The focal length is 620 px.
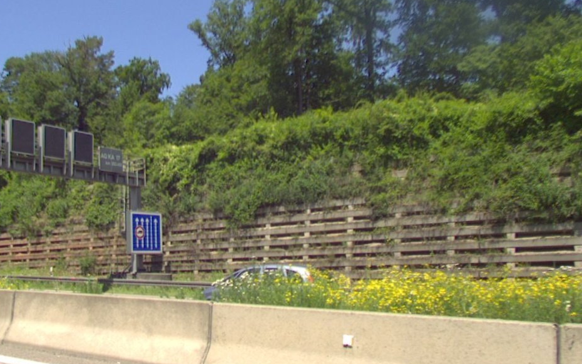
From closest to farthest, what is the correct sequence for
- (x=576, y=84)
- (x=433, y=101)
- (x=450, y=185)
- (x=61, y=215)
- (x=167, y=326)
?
(x=167, y=326), (x=576, y=84), (x=450, y=185), (x=433, y=101), (x=61, y=215)

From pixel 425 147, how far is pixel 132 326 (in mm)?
25999

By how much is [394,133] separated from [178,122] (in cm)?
3997

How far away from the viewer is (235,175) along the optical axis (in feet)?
120

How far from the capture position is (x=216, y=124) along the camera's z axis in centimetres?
6737

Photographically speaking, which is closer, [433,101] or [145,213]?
[433,101]

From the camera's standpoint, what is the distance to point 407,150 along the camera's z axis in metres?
31.7

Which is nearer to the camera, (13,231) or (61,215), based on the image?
(61,215)

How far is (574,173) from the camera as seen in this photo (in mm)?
28199

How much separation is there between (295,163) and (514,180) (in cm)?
1097

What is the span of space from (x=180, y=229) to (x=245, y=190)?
5.18 metres

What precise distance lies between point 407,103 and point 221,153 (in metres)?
11.1

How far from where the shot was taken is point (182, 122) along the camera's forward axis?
68763mm

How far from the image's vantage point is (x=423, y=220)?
98.8 feet

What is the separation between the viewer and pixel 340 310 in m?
6.32

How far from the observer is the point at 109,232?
4065cm

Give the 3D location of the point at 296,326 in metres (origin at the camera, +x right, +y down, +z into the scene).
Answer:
(0.05, 1.45, 6.50)

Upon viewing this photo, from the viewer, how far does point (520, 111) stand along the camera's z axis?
29.0m

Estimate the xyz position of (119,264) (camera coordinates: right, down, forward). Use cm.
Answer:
(-1110, 518, 3935)

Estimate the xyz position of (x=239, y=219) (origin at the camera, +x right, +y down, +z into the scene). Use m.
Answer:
(-2.95, 2.04, 35.29)

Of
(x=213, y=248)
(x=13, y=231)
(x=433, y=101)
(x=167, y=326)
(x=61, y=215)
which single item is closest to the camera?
(x=167, y=326)

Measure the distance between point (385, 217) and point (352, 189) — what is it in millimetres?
2189
